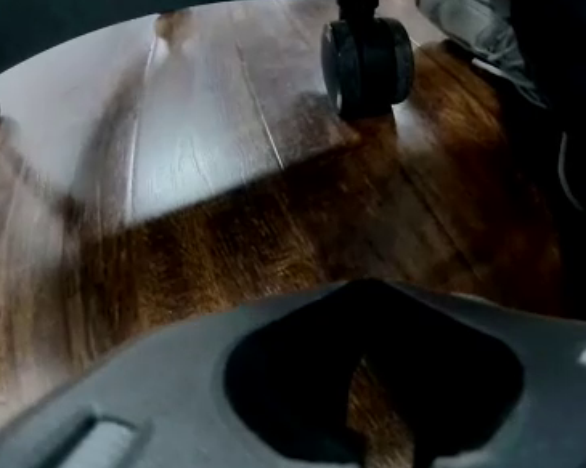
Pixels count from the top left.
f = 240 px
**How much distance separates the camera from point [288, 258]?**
13.1 cm.

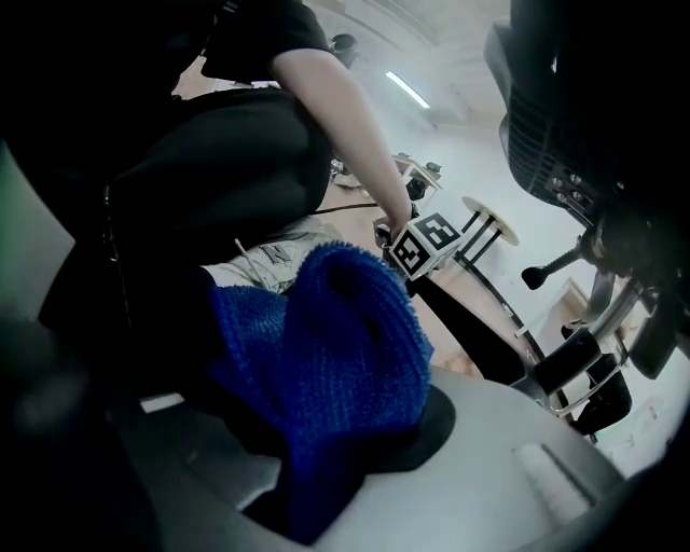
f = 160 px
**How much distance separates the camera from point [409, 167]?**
201.8 cm.

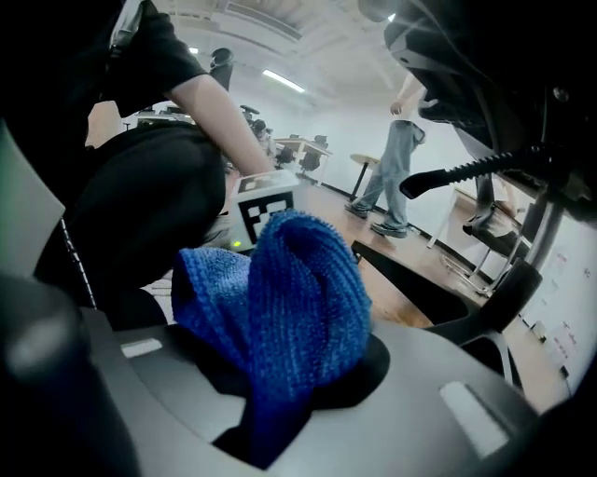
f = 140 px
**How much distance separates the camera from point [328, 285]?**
5.9 cm.

